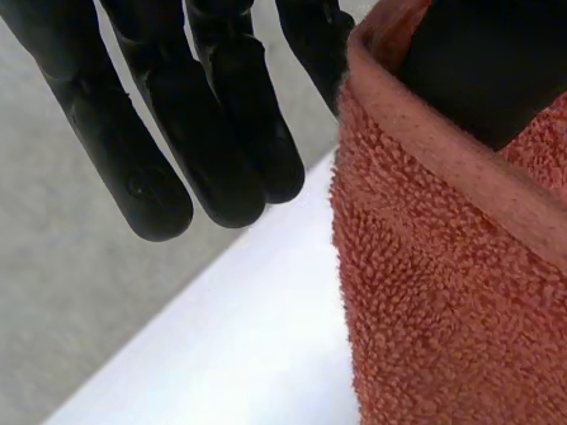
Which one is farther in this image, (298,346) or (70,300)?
(70,300)

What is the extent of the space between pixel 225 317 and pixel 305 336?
14.5cm

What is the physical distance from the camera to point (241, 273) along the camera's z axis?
57.5cm

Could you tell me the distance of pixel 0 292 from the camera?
58.9 cm

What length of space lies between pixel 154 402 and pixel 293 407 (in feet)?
0.62

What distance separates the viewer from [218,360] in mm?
434

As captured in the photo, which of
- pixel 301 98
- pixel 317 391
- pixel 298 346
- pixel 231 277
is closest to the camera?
pixel 317 391

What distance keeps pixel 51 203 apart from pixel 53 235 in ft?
0.13

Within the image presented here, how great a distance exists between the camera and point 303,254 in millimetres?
501

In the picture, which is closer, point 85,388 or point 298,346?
point 298,346

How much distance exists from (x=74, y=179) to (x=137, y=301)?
6.84 inches

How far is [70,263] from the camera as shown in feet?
2.02

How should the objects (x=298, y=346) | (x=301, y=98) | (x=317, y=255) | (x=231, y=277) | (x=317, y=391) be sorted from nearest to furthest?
(x=317, y=391)
(x=298, y=346)
(x=317, y=255)
(x=231, y=277)
(x=301, y=98)

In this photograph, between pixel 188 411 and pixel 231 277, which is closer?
pixel 188 411

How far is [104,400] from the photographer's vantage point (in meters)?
0.54

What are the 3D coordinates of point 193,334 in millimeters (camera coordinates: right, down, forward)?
(-95, 128, 521)

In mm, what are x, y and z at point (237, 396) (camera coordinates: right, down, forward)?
(-34, 138, 368)

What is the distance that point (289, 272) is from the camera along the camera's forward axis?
0.49 m

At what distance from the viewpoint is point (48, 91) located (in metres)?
0.59

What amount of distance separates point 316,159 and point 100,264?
0.33 m

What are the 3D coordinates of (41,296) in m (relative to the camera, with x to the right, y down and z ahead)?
(-0.296, 0.103, 0.607)

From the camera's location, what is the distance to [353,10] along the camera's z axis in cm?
73.8

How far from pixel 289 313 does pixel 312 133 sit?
370 millimetres
